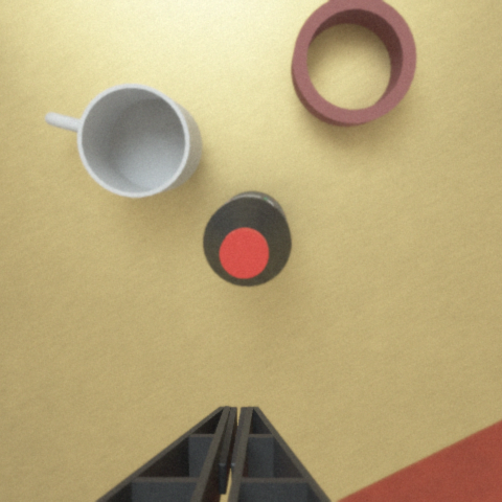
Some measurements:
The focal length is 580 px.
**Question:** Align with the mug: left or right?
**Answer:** left

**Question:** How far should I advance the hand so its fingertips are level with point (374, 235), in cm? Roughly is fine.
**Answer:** 38 cm

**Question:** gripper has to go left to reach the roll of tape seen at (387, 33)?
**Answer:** no

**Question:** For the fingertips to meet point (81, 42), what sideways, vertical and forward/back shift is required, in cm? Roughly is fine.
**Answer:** left 16 cm, then up 18 cm, then forward 37 cm

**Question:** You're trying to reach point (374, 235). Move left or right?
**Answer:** right

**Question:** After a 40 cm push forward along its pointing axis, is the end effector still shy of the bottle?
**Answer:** no

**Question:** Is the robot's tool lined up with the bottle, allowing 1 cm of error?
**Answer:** no

